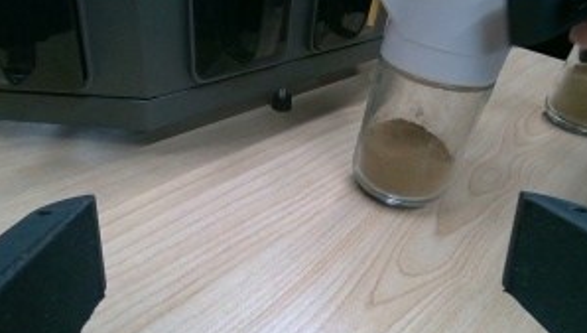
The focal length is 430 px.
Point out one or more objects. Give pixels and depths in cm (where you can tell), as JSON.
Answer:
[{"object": "bare wooden desk", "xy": [235, 272], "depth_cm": 20.5}, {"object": "dark grey rack", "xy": [136, 36], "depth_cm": 23.6}, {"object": "glass jar", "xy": [420, 115]}]

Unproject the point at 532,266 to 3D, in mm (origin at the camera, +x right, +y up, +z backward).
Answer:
(53, -22, -98)

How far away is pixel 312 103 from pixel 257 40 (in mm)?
123

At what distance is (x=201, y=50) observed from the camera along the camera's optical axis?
0.879 feet

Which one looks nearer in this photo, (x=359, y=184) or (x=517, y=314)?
(x=517, y=314)

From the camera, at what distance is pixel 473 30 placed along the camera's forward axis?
0.695ft

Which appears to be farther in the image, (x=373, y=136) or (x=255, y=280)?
(x=373, y=136)

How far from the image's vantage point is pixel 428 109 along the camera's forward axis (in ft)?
0.784

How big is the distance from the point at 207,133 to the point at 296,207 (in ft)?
0.332

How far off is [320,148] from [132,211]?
0.483 ft

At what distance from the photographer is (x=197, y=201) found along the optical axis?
0.245 m

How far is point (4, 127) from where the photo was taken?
10.94 inches

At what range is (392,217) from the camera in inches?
10.37

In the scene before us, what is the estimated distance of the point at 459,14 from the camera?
20.8 centimetres

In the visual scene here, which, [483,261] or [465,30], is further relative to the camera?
[483,261]

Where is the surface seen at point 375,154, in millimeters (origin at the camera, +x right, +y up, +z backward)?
(48, 7, -262)

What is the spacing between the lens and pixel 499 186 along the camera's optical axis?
31.6cm

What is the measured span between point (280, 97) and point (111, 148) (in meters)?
0.147
